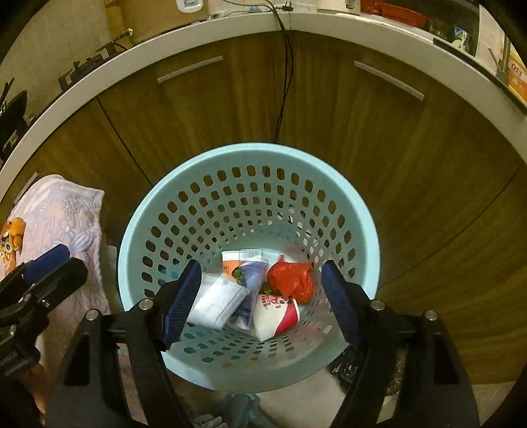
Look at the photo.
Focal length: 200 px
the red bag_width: 8.7 centimeters
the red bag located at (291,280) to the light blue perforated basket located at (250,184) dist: 16.9 centimeters
